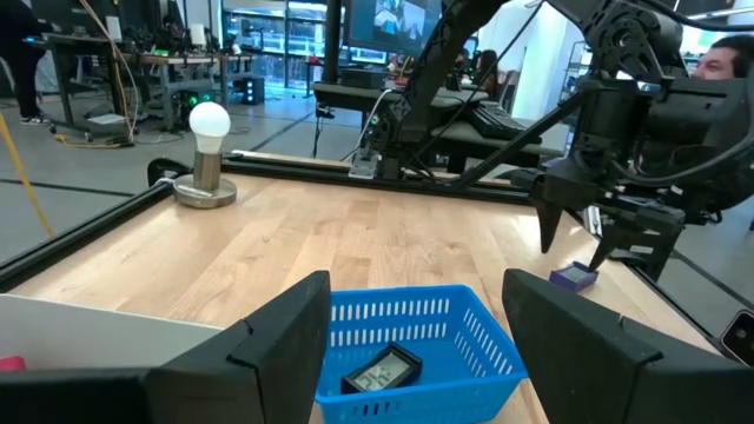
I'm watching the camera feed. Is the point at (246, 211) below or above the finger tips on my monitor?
above

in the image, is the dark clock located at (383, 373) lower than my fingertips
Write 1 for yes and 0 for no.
1

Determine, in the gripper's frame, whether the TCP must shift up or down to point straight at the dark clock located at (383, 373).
down

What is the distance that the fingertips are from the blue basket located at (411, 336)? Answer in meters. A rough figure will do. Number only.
0.26

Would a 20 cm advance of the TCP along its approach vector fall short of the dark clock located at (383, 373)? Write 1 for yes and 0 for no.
0

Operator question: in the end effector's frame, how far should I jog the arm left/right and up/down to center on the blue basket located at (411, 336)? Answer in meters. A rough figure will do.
0.02 to the right / 0.17 down

